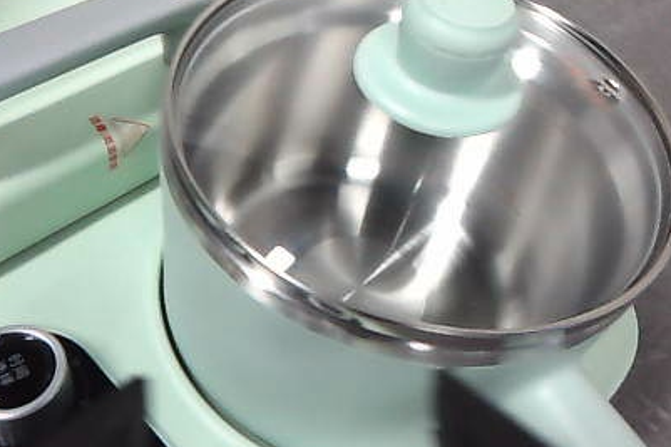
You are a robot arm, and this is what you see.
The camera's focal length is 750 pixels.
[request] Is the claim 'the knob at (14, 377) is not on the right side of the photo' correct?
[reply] Yes.
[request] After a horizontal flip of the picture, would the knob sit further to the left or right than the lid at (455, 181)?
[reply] Right.
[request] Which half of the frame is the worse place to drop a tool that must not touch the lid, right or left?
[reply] Right.
